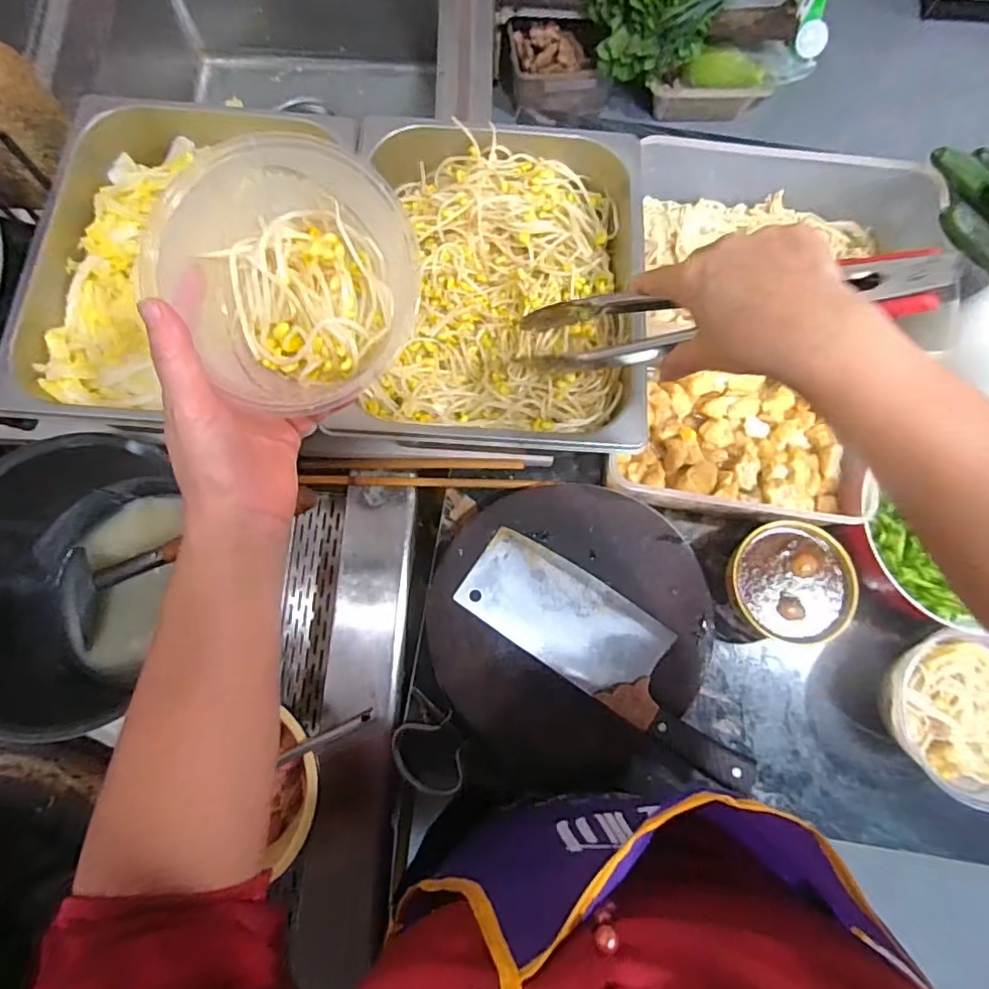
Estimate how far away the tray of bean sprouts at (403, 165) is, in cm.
50.8
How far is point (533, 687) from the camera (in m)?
0.484
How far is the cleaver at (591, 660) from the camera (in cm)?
48.6
